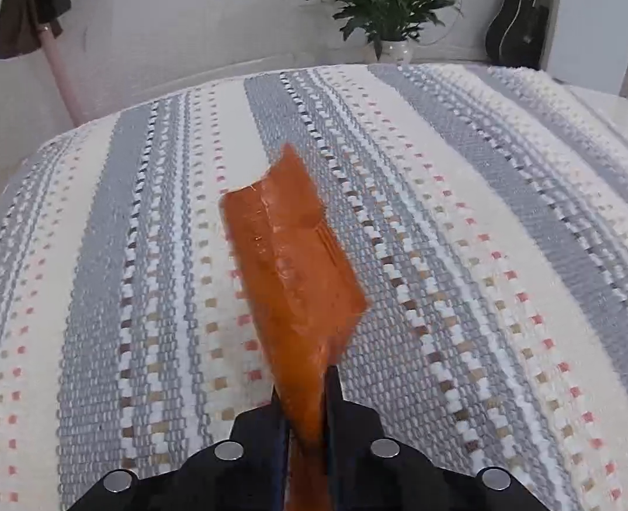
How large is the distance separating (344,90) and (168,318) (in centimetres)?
23.9

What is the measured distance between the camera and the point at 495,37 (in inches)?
54.44

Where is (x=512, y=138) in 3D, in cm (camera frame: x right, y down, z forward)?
(15.5, -9.6, 24.2)

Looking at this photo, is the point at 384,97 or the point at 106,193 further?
the point at 384,97

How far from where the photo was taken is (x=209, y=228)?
18.3 centimetres

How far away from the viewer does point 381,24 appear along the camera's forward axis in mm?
1111

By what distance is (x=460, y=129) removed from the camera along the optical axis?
246 millimetres

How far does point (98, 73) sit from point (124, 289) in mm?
1483

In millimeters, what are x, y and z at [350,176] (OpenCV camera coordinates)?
(21, -47, 207)

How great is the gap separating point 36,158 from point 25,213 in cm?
10.1

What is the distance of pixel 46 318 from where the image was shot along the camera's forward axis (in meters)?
0.148

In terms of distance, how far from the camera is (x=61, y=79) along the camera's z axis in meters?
0.922

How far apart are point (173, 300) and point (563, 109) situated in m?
0.413

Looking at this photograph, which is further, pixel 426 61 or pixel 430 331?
pixel 426 61

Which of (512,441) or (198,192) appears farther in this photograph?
(198,192)

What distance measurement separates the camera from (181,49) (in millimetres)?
1219

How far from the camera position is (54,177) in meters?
0.235

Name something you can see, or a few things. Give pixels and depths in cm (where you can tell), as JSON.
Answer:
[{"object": "potted plant", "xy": [385, 17], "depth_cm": 107.5}, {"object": "orange plastic wrapper", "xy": [291, 268]}, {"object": "striped rug", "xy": [513, 280], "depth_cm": 15.3}]
